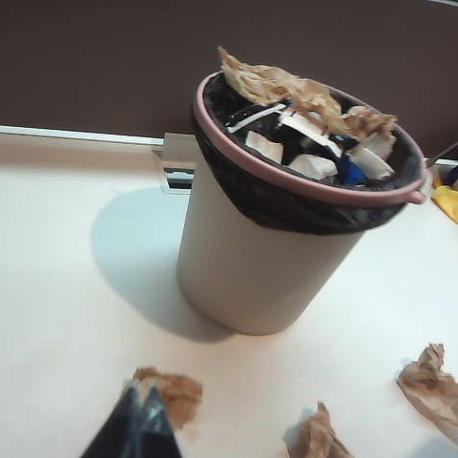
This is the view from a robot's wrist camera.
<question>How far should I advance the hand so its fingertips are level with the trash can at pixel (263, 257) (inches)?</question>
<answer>around 12.7 in</answer>
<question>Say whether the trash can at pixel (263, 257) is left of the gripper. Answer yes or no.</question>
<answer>no</answer>
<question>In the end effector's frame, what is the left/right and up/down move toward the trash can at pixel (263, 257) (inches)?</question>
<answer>right 3.5 in / down 6.6 in</answer>
